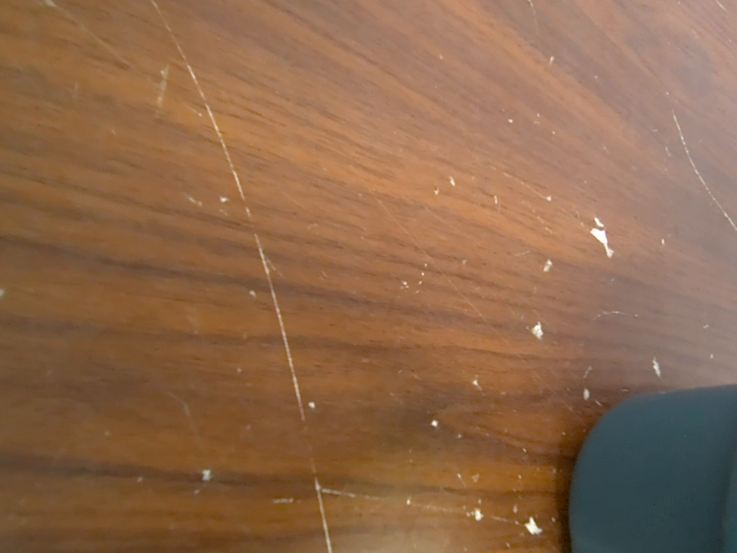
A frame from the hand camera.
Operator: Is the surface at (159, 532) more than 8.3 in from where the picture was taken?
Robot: No
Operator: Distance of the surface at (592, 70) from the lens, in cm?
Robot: 19.0 cm or so.
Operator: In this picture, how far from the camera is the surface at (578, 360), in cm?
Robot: Its depth is about 15.8 cm.
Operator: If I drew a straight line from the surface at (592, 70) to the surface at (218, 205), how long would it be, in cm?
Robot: approx 16.6 cm
